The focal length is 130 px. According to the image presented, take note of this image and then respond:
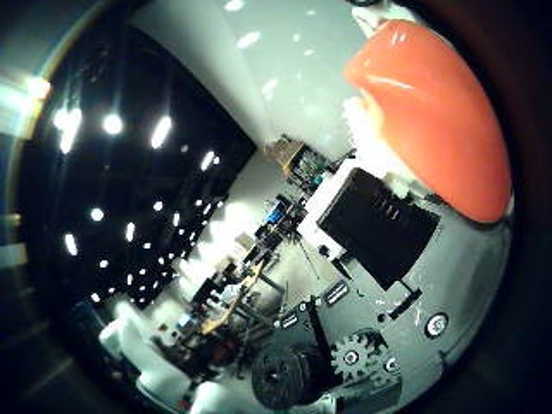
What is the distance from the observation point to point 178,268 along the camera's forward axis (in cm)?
592.7

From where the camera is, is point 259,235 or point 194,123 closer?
point 194,123

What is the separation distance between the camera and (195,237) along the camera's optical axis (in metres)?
6.382

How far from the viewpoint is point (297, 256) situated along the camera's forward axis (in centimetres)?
309.2

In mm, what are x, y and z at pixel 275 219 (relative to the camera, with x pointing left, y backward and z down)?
(-53, -5040, 596)

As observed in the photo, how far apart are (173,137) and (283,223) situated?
4.523 m

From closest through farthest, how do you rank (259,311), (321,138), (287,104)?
(287,104) → (321,138) → (259,311)

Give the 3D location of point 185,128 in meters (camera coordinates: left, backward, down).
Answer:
(2.409, -2.817, -2.079)

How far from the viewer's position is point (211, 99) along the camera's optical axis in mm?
2707

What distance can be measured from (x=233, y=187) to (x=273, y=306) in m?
5.557

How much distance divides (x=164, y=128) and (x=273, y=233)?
4.974 meters

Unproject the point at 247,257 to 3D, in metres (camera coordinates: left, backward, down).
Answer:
(0.935, -4.435, 1.906)

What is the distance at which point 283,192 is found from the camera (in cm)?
584.9

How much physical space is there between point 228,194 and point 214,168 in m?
1.820

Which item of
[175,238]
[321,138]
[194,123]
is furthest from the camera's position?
[175,238]

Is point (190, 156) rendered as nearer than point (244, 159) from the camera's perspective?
Yes

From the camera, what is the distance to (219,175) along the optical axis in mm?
5378

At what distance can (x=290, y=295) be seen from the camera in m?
1.985

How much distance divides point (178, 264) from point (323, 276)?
7.852 meters

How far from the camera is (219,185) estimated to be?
5803 millimetres

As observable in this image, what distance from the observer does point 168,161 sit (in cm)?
295.8

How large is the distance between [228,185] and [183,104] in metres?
4.402
